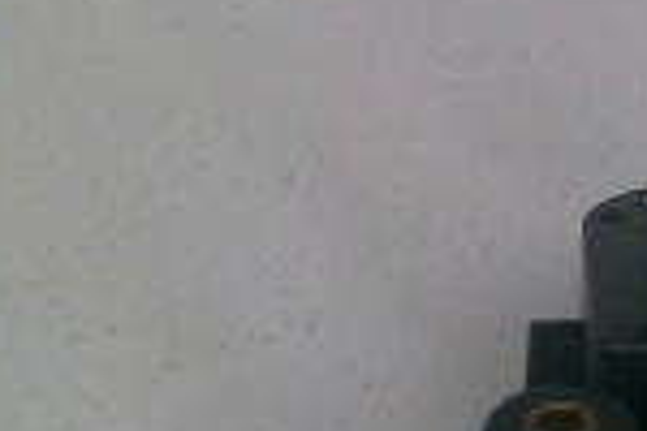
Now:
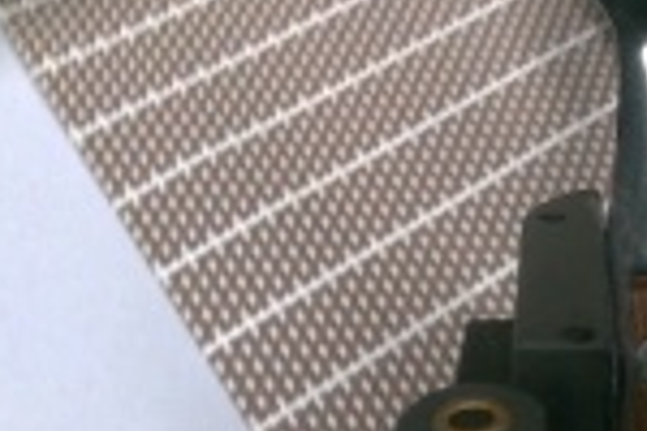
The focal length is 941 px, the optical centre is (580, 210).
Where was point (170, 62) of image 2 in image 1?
out of view
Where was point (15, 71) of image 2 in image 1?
out of view
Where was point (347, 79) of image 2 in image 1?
out of view
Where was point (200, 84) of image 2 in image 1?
out of view
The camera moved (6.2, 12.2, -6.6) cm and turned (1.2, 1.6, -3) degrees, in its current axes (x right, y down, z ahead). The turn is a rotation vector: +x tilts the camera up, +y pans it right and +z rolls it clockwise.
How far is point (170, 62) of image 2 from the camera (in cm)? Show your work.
Same point in image 1: out of view, so can't triangulate
Depth ≈ 13.8 cm
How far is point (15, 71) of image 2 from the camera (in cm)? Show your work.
Same point in image 1: out of view, so can't triangulate
Depth ≈ 13.4 cm
